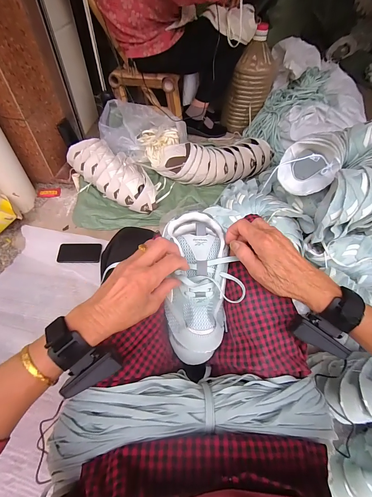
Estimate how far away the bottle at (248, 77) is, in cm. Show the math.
Edge pixels: (268, 25), (228, 131)
Physical span: about 53.9 cm
Span in pixels = sqrt((268 - 228)^2 + (131 - 25)^2) = 113 px
Focal length: about 240 px
Distance = focal length * physical span / span in pixels = 240 * 53.9 / 113 = 114.5 cm
